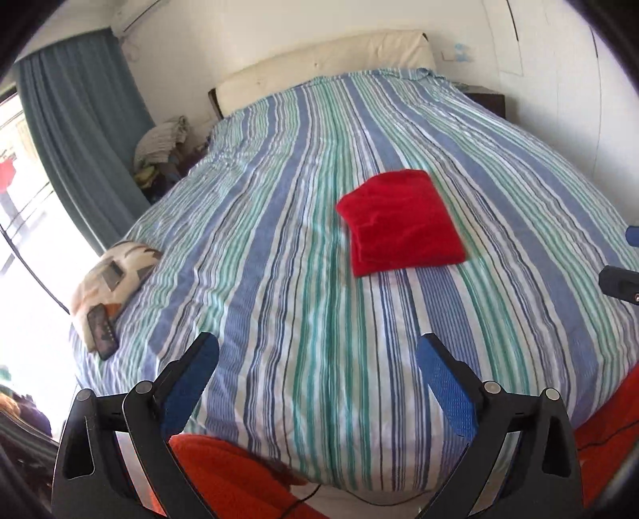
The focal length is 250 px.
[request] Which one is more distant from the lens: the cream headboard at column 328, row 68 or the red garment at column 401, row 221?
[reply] The cream headboard lies farther out.
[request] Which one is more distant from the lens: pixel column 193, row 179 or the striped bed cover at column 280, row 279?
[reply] Pixel column 193, row 179 lies farther out.
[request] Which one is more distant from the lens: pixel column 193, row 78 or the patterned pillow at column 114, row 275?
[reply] Pixel column 193, row 78 lies farther out.
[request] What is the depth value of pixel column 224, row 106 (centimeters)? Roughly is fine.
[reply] Approximately 159 cm.
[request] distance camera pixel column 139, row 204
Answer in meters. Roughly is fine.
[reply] Depth: 1.58 m.
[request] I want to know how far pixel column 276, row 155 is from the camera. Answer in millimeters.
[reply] That's 946 mm.
